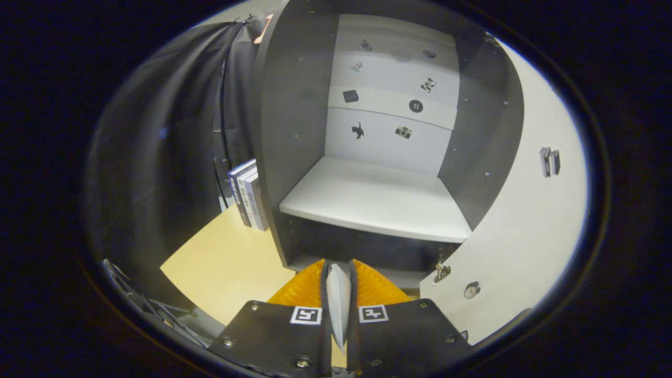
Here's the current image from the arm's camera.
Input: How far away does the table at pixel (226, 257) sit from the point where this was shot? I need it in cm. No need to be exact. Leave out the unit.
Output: 47
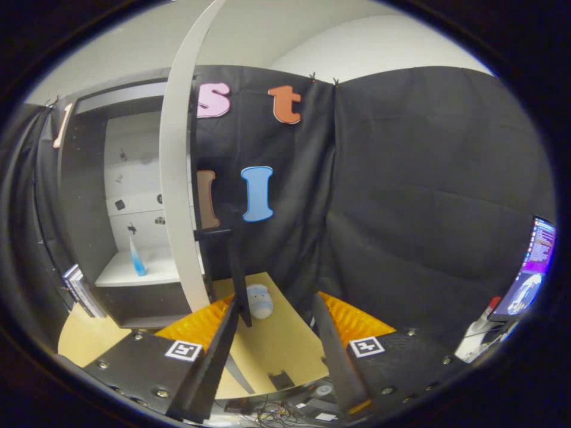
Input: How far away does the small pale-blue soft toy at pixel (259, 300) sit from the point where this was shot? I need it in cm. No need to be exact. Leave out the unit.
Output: 70
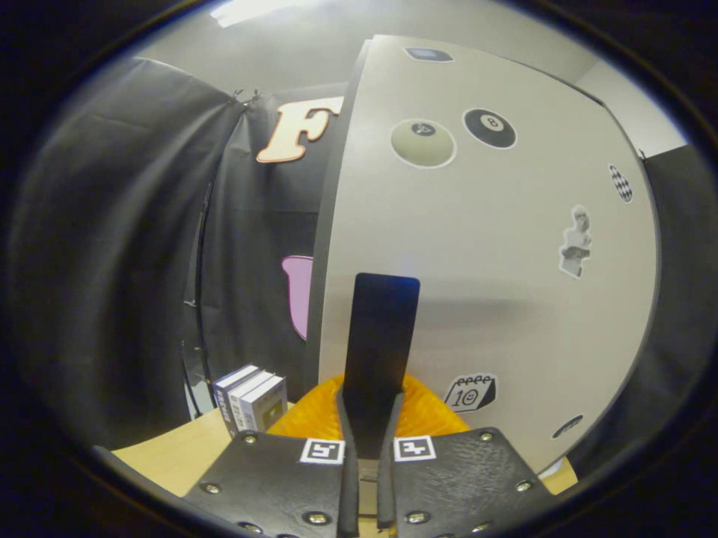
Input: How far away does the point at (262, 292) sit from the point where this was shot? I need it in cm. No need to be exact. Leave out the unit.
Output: 75
